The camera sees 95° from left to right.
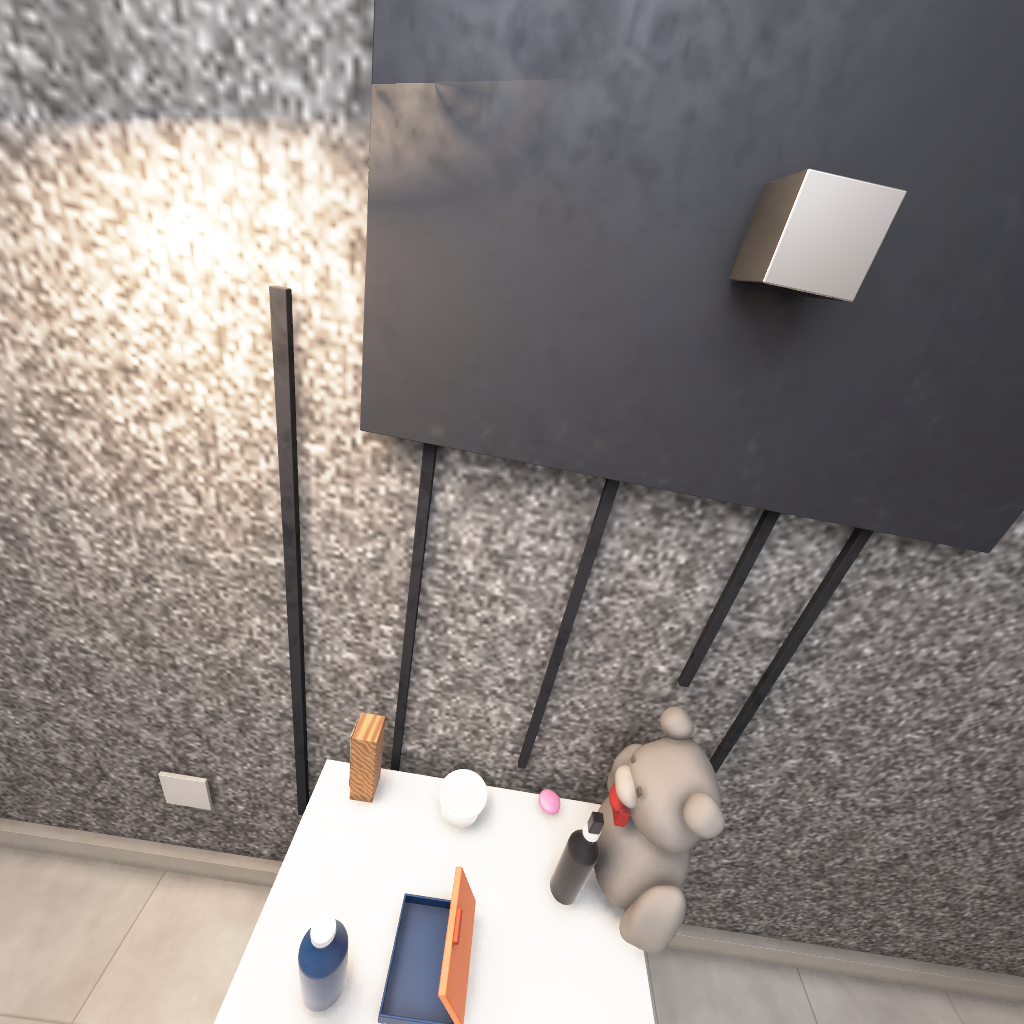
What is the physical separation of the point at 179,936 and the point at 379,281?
1.794 meters

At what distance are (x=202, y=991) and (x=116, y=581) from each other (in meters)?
1.147

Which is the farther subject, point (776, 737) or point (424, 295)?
point (776, 737)

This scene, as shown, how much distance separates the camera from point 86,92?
1.845 feet

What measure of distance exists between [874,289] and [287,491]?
0.885 m

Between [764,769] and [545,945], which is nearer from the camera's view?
[545,945]

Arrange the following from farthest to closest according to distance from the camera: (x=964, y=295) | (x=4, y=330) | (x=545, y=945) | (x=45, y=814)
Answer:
(x=45, y=814)
(x=545, y=945)
(x=4, y=330)
(x=964, y=295)

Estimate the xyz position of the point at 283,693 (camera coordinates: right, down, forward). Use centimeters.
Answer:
(-51.5, 40.9, 105.0)

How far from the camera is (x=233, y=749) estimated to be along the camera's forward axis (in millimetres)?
1156

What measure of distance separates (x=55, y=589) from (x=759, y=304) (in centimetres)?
134.8

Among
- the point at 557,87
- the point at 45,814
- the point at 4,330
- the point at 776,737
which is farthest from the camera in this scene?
the point at 45,814

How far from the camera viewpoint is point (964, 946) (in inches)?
56.32

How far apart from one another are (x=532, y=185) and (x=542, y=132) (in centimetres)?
5.0

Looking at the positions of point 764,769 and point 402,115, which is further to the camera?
point 764,769

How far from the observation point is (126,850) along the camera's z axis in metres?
1.360

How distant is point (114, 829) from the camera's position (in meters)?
1.366

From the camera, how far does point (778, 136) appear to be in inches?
20.06

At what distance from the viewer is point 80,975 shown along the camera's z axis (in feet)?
3.924

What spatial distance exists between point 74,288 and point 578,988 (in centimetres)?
137.5

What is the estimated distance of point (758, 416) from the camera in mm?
654

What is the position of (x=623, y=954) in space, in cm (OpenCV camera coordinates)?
(20.6, 81.9, 86.2)

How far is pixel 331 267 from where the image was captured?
0.638 m

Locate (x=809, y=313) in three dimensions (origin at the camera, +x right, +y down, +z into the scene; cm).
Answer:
(37.6, -25.1, 58.9)
